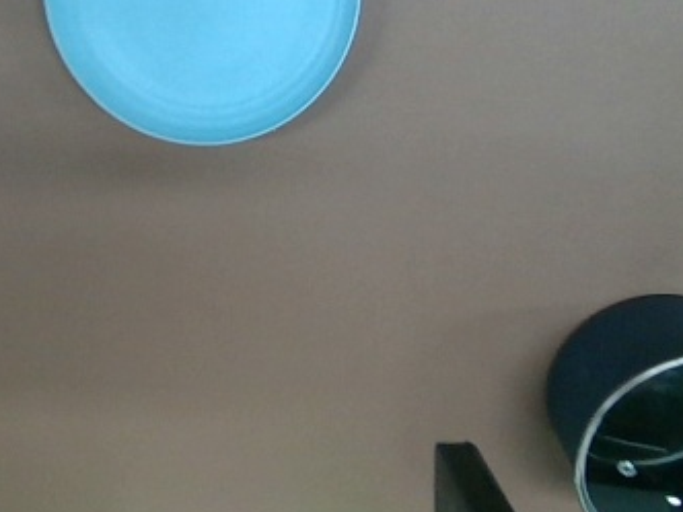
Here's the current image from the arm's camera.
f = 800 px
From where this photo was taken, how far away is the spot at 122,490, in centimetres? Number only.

65.7

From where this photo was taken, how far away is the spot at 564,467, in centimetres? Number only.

67.4

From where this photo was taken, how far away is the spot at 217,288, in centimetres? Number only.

58.5

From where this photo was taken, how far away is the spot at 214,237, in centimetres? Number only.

56.8

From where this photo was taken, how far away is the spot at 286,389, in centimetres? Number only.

62.6

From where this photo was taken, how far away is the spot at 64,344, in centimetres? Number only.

59.6

